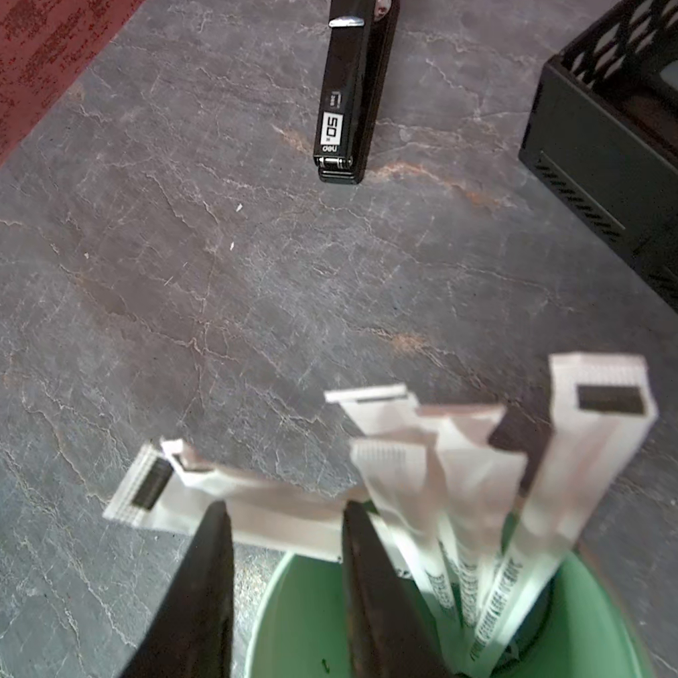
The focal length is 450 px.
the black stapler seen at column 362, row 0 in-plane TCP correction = right by 4 cm; up by 11 cm
